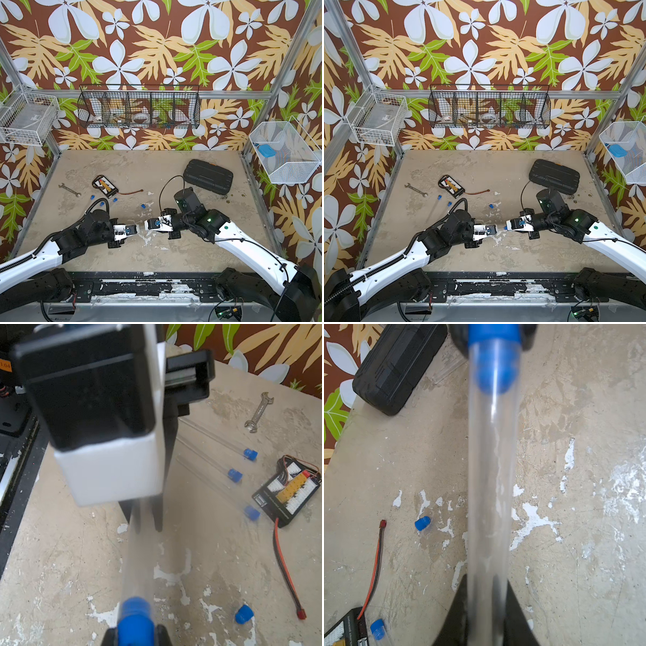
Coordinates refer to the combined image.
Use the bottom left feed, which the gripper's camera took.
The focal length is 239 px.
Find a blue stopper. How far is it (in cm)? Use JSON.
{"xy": [135, 643], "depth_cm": 8.6}
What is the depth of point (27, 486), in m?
0.318
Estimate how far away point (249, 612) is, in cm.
30.2
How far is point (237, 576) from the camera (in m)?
0.337
